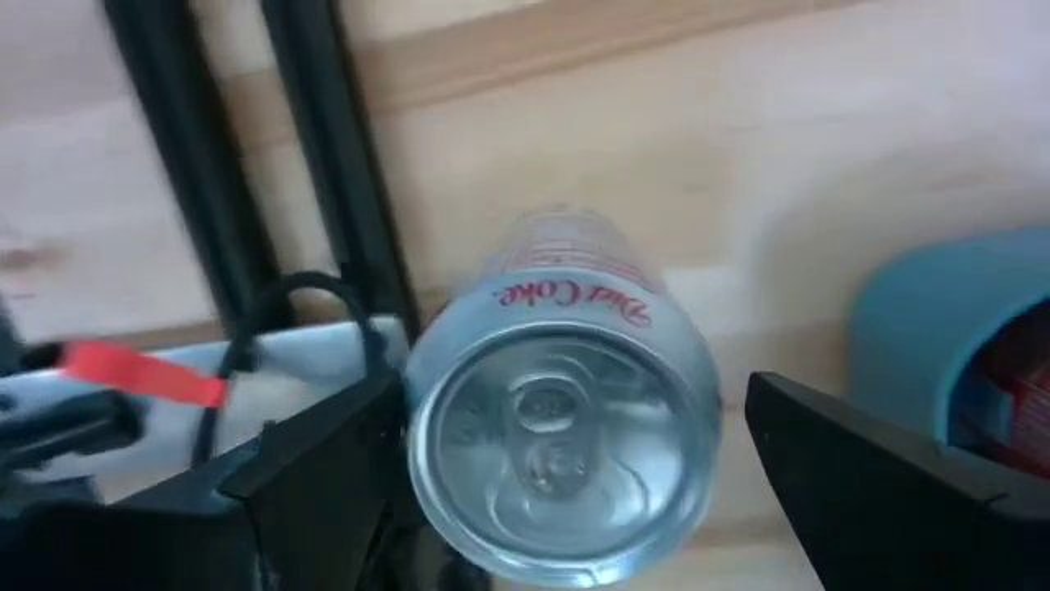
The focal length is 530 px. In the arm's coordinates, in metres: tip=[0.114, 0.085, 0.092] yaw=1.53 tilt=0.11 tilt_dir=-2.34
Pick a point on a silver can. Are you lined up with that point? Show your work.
Silver can: pixel (558, 434)
Where the gripper would land: (578, 394)
Gap right in the image ≈ -0.004 m
Gap up in the image ≈ -0.003 m
Image right, in the arm's axes = (cos(yaw), sin(yaw)) = (cos(1.53), sin(1.53)) = (0.041, 0.999)
Image up, in the arm's axes = (-sin(yaw), cos(yaw)) = (-0.999, 0.041)
Move = gap right × image right + gap up × image up = -0.004 × (0.041, 0.999) + (-0.003) × (-0.999, 0.041) = (0.003, -0.004) m
Target = tip + move = (0.114, 0.085) + (0.003, -0.004) = (0.117, 0.081) m
Distance to move = √(0.003² + (-0.004)²) = 0.005 m
Lined up (within 0.02 m)? 0.005 < 0.02, so yes
